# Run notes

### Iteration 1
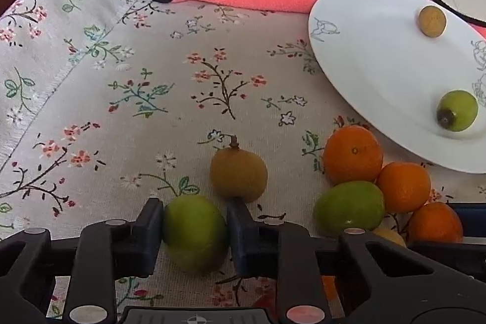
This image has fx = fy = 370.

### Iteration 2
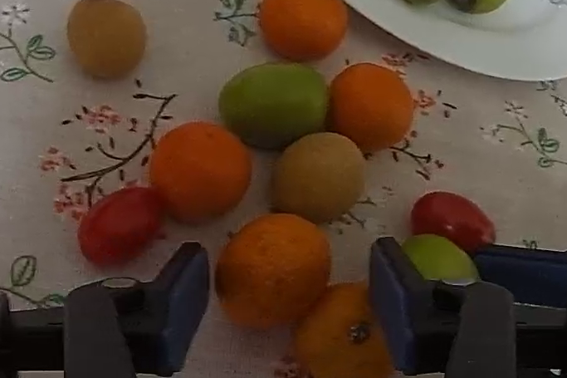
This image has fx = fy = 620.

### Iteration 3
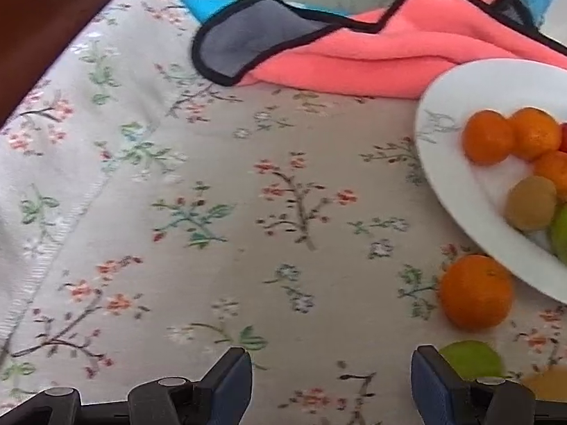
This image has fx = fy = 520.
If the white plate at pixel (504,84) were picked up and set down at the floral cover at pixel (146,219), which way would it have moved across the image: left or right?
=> left
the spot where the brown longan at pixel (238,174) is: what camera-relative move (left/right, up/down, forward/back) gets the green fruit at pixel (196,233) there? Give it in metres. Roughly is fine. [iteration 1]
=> right 0.02 m, then up 0.02 m, then forward 0.04 m
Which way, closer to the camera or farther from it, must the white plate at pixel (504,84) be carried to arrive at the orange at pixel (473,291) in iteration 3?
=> closer
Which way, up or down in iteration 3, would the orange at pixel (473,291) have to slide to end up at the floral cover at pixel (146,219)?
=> up
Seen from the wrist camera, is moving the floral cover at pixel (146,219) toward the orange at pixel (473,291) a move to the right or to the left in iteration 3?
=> right
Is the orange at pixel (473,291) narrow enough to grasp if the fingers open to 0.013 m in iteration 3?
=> no
